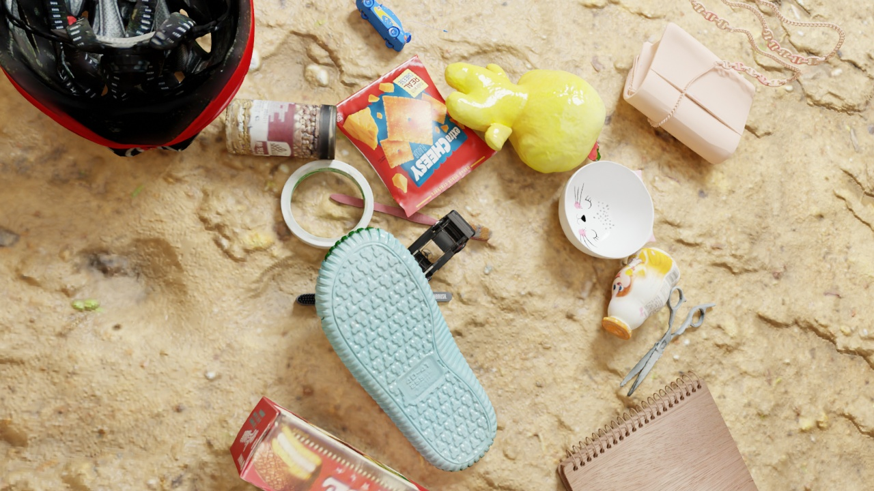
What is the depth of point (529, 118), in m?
0.66
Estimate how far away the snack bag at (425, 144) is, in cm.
68.8
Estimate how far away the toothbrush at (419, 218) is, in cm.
68.5
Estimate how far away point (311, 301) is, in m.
0.65
